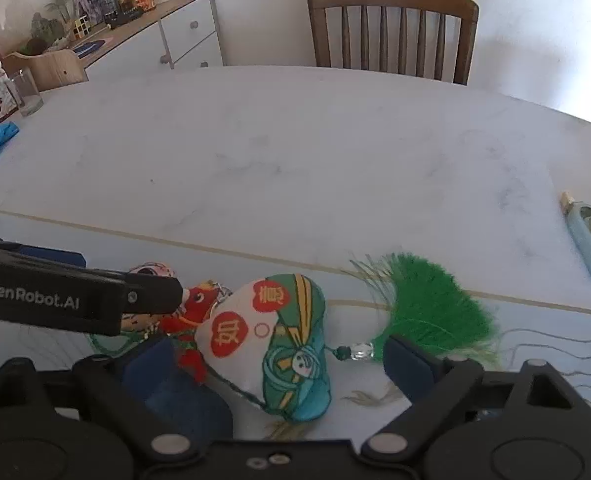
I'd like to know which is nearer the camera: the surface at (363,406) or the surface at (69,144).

I'd say the surface at (363,406).

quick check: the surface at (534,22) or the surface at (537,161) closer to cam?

The surface at (537,161) is nearer the lens.

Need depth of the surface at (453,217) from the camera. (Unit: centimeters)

Depth: 25.4cm.

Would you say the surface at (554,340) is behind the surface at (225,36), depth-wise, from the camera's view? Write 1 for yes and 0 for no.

0

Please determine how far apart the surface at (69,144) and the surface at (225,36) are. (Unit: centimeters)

Best guess: 86.6cm.

